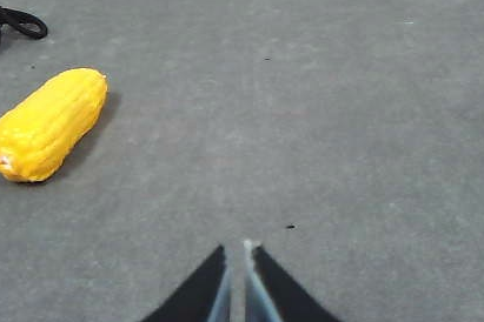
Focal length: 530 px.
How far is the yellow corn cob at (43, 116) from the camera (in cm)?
35.3
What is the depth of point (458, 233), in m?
0.303
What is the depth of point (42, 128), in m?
0.338
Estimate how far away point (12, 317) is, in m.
0.260
